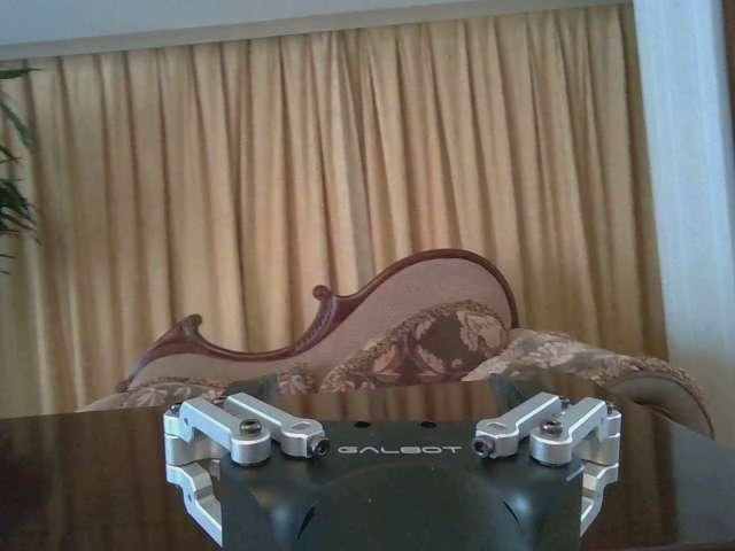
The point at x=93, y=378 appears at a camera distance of 95.0 inches.
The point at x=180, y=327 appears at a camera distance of 74.7 inches.
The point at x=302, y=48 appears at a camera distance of 96.1 inches.
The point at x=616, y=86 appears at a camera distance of 95.7 inches.
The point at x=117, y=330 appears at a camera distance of 95.8 inches.
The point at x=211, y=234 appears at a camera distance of 96.2 inches.
